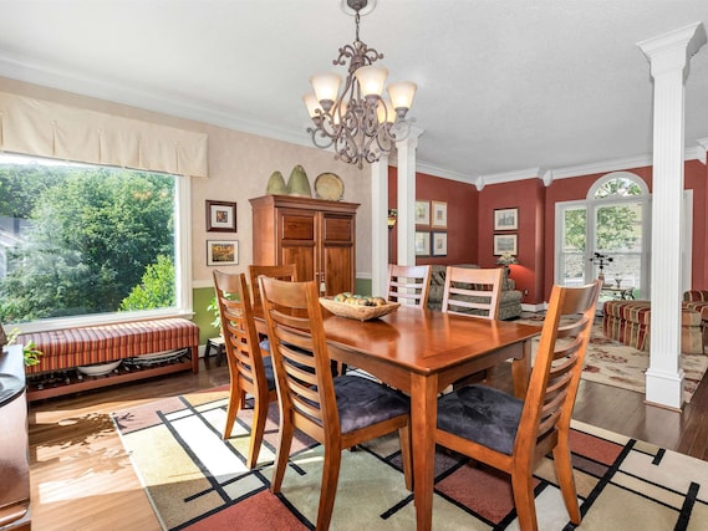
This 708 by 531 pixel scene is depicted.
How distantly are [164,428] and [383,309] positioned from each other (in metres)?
1.62

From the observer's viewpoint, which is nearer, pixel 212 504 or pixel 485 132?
pixel 212 504

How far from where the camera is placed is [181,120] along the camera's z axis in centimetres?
407

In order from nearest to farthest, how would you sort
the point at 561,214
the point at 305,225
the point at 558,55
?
the point at 558,55 → the point at 305,225 → the point at 561,214

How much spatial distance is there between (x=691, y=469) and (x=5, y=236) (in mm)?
4889

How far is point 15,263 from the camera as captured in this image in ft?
11.0

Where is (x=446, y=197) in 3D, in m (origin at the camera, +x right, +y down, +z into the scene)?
(1.69, -1.25, 7.24)

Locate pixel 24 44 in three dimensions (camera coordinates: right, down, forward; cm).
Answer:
(-234, -157, 293)

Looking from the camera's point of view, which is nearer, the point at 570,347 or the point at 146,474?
the point at 570,347

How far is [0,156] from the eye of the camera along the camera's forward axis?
10.7 feet

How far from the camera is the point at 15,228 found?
11.0ft

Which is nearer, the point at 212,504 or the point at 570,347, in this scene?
the point at 570,347

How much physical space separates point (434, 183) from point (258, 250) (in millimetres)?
3812

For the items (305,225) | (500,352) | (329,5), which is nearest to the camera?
(500,352)

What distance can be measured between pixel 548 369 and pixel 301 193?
11.3ft

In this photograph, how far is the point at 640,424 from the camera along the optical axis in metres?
2.56

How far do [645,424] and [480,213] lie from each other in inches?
228

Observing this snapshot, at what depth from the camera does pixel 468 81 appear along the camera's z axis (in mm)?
3466

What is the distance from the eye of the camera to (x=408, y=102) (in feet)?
7.69

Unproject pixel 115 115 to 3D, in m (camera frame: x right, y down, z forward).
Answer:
(-2.14, -1.35, 3.66)

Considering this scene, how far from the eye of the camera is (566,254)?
721cm

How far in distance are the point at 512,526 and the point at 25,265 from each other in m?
3.95

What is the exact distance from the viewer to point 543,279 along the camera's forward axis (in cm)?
741
